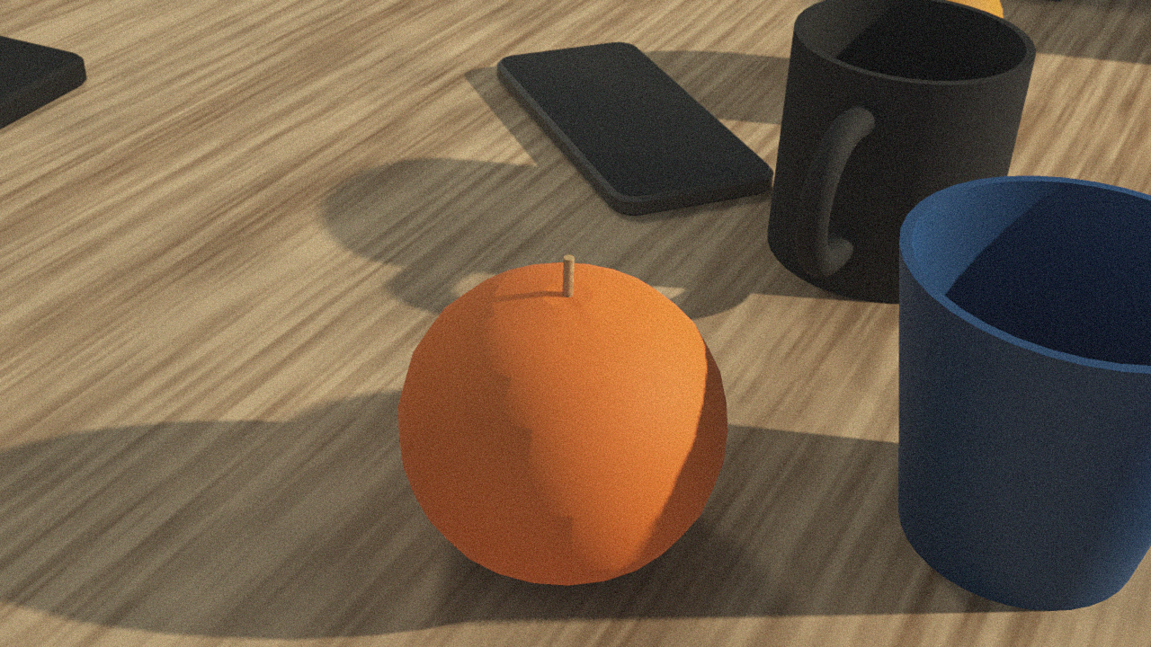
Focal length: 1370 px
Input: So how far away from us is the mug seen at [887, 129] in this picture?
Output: 42.9 centimetres
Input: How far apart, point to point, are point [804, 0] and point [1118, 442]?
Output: 44.2 centimetres
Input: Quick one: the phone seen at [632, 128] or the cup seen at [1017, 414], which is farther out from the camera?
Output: the phone
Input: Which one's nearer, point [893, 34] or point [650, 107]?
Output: point [893, 34]
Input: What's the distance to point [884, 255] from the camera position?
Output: 45.3 centimetres
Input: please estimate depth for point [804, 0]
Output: 70.1 centimetres
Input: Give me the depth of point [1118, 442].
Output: 30.3 centimetres
